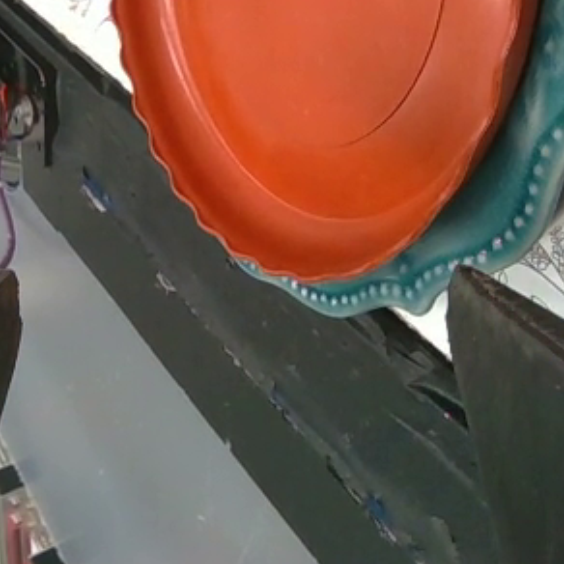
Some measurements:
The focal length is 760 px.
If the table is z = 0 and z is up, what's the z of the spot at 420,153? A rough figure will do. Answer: 28 millimetres
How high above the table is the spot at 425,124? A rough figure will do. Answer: 28 millimetres
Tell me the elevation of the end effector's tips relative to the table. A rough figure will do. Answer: 90 millimetres
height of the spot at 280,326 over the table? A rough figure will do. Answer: 0 millimetres
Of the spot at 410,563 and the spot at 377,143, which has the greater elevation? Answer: the spot at 377,143
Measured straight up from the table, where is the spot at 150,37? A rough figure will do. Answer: 35 millimetres
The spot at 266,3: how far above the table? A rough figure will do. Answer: 25 millimetres
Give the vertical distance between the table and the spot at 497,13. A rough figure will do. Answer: 29 millimetres
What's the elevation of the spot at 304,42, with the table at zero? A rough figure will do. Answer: 25 millimetres
